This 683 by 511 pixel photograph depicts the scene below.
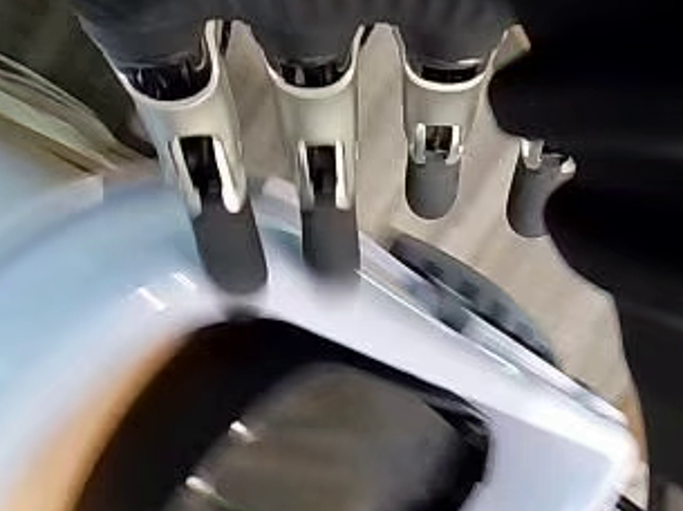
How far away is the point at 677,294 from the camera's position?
0.199 ft

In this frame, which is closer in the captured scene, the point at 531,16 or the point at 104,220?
the point at 531,16

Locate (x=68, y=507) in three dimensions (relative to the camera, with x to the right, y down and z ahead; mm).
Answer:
(-90, 83, 225)

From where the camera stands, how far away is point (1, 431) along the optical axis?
0.442 feet

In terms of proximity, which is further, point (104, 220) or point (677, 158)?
point (104, 220)

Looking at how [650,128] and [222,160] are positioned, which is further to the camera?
[222,160]

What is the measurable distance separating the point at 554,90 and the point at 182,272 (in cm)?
9.1

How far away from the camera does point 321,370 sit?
23.7 cm

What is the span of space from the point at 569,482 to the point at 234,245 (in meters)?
0.325

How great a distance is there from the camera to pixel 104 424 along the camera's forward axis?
223mm

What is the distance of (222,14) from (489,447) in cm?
36.0

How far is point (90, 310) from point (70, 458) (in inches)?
4.28

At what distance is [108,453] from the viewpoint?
22.4 centimetres

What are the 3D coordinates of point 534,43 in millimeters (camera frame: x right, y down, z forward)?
(17, -19, 66)

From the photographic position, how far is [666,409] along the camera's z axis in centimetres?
6.9

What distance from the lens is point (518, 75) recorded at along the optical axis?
2.67 inches

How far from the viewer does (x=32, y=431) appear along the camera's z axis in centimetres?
13.7

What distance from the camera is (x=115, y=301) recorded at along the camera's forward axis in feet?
0.441

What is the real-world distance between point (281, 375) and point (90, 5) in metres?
0.150

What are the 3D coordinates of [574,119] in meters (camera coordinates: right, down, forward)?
(0.020, -0.012, 0.063)

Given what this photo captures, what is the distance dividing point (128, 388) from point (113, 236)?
0.335 feet
